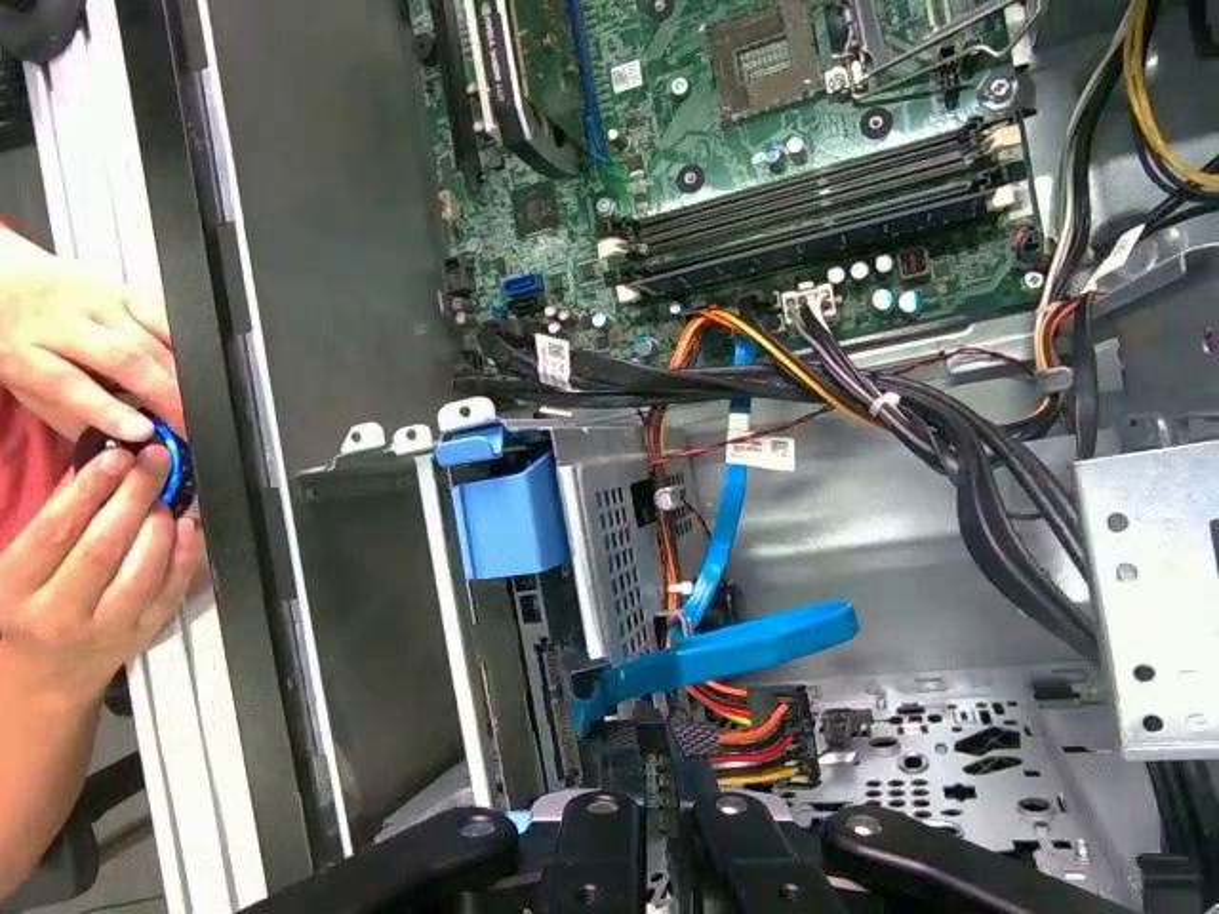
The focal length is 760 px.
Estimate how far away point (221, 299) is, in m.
0.210
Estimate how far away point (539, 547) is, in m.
0.197
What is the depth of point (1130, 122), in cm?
26.8
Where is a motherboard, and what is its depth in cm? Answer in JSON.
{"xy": [654, 160], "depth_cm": 32.3}
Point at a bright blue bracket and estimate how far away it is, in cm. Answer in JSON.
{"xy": [768, 642], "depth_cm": 19.5}
